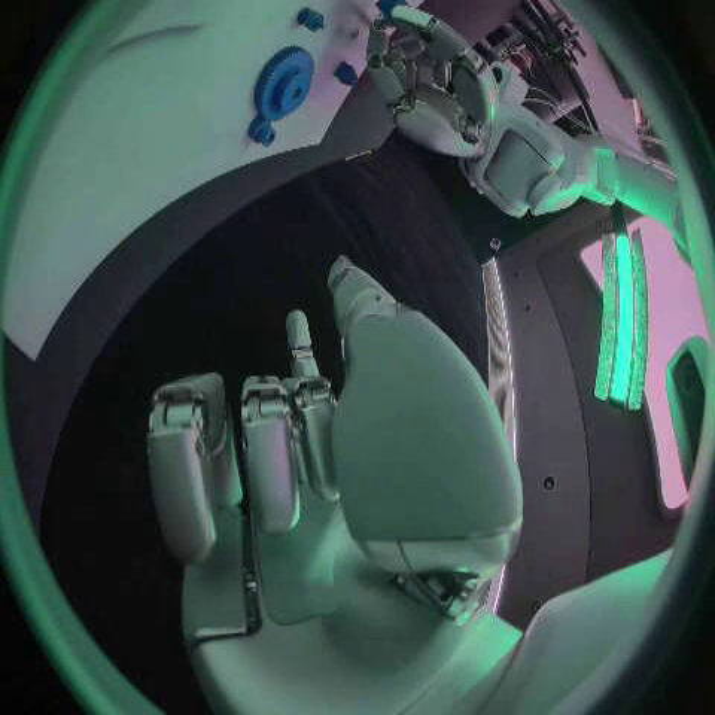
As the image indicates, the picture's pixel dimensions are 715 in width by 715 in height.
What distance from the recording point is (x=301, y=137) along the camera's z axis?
19.6cm

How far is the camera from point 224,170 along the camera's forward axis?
133 mm

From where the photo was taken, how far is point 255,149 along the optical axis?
14.8 centimetres

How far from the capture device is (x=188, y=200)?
0.401ft

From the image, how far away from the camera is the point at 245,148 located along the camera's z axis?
0.443 ft
